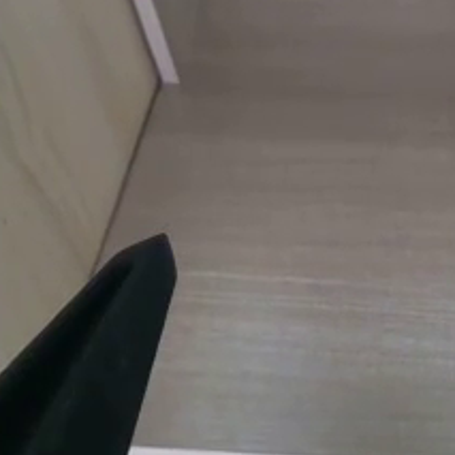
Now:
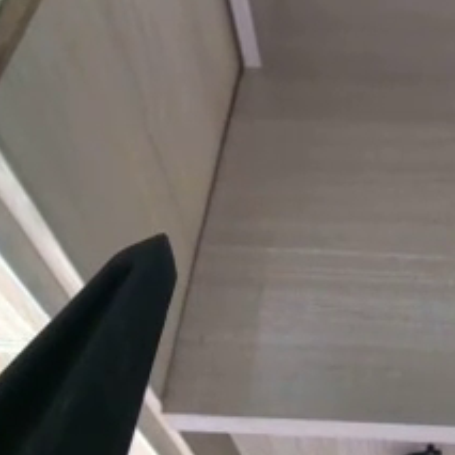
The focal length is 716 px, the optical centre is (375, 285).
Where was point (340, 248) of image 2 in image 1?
[238, 271]
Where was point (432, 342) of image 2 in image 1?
[320, 370]
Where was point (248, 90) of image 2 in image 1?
[164, 107]
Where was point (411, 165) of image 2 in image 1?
[319, 185]
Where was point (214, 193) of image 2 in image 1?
[117, 212]
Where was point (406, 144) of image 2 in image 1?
[317, 163]
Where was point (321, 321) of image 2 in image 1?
[210, 347]
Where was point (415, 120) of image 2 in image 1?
[329, 138]
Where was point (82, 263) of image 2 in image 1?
out of view
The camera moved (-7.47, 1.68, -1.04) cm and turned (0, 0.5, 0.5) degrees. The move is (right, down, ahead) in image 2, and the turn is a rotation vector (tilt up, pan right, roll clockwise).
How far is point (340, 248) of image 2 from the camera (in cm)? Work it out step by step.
Same point in image 1: (238, 271)
Lens distortion: small
Without the rotation = (238, 271) rotated by (0, -0.5, -0.5) degrees = (231, 272)
Shift in x = 231 - 340 = -109 px
Pixels from centre = 231 - 375 = -144 px
Depth = (focal length × move right - pixels from centre × move ahead) / shift = (716 × (-7.47) - (-144) × (-1.04)) / (-109) = (-5348.52 - 149.76) / (-109) = -5498.28 / (-109) = 50.4 cm
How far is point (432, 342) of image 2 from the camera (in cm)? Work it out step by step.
Same point in image 1: (320, 370)
Lens distortion: small
Without the rotation = (320, 370) rotated by (0, -0.5, -0.5) degrees = (314, 371)
Shift in x = 314 - 432 = -118 px
Pixels from centre = 314 - 375 = -61 px
Depth = (focal length × move right - pixels from centre × move ahead) / shift = (716 × (-7.47) - (-61) × (-1.04)) / (-118) = (-5348.52 - 63.44) / (-118) = -5411.96 / (-118) = 45.9 cm
